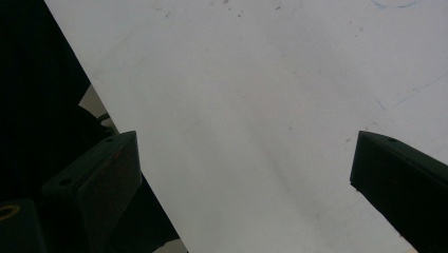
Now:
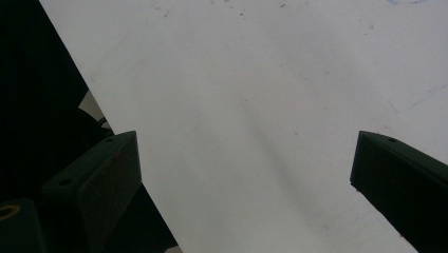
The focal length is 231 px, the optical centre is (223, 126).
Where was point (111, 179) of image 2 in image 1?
on the gripper
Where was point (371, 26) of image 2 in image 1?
[361, 28]
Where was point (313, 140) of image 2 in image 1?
[306, 135]
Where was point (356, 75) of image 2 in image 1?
[347, 74]
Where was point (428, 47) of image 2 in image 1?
[413, 49]
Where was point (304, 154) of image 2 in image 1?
[298, 148]
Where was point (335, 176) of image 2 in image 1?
[326, 169]
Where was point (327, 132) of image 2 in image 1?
[319, 127]
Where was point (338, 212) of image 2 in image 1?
[329, 203]
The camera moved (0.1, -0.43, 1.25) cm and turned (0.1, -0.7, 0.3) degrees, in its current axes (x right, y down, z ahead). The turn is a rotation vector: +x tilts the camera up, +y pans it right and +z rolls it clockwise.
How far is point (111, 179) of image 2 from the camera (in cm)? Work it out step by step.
Match in image 1: it moves with the camera, so can't triangulate
Depth ≈ 7.4 cm
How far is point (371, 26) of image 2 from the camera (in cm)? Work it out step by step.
Match in image 1: (361, 28)
Lens distortion: small
With the camera's turn undone = (361, 28) rotated by (-0.1, 0.7, -0.3) degrees = (364, 27)
Shift in x = 364 − 371 = -7 px, too small to triangulate
Depth ≈ 21.4 cm
